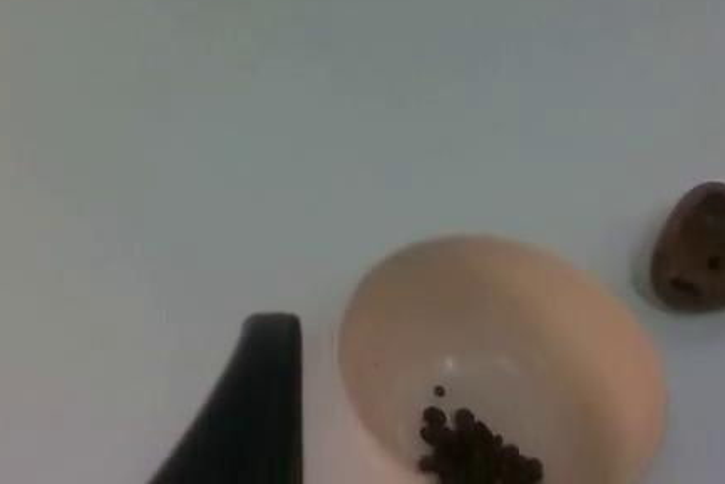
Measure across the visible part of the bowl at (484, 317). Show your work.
Real span ≈ 14.4 cm
Edges: (336, 355), (660, 363)
Apparent span = √((660 - 336)² + (363 - 355)²) = 324 px
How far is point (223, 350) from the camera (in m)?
0.538
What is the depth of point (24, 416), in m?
0.504
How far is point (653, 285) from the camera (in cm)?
57.4
